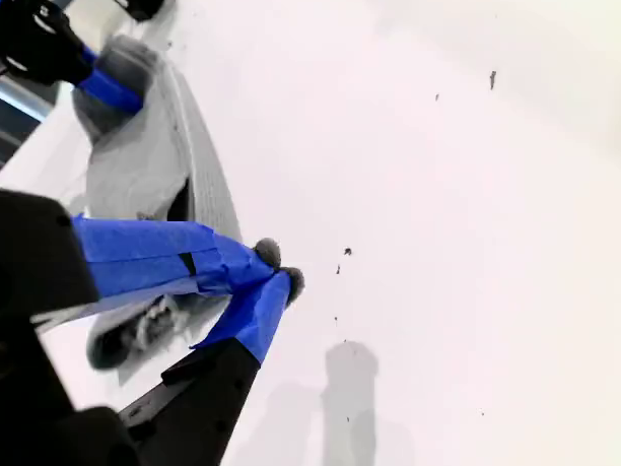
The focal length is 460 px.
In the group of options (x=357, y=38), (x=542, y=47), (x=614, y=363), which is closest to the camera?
(x=614, y=363)

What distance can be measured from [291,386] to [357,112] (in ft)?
0.39

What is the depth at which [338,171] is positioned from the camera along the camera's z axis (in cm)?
19.8

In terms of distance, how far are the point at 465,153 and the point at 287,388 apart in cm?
10.8

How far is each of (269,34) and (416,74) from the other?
0.13m

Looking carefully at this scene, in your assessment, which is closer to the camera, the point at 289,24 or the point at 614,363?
the point at 614,363

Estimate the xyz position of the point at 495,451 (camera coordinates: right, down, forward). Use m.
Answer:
(0.049, 0.058, 0.122)

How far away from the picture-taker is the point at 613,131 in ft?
0.45

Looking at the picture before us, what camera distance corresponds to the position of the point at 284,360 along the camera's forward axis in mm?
178

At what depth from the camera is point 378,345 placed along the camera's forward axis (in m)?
0.16

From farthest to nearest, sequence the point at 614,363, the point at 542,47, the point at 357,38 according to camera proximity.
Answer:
the point at 357,38 > the point at 542,47 > the point at 614,363

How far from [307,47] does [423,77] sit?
0.09 meters

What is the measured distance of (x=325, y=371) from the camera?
16.7 cm

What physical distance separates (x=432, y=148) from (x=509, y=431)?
0.324 ft

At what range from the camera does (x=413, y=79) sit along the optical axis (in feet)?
0.64

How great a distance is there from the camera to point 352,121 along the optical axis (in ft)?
0.67

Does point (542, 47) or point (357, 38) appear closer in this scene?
point (542, 47)

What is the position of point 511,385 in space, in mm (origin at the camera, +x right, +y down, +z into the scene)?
(55, 42, 126)

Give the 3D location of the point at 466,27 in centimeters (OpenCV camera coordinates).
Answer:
(6.4, -8.4, 18.7)

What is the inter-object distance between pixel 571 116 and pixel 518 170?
0.02 m

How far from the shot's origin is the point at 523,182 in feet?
0.48

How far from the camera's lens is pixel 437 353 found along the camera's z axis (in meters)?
0.14

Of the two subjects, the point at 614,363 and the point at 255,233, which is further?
the point at 255,233
